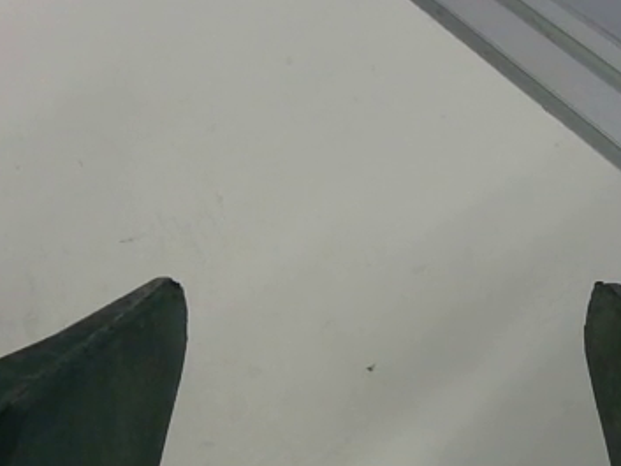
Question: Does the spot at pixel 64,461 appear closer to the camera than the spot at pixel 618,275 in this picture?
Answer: Yes

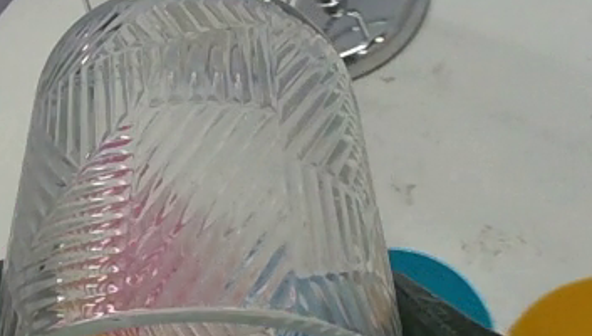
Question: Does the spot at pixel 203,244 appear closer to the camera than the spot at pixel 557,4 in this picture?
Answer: Yes

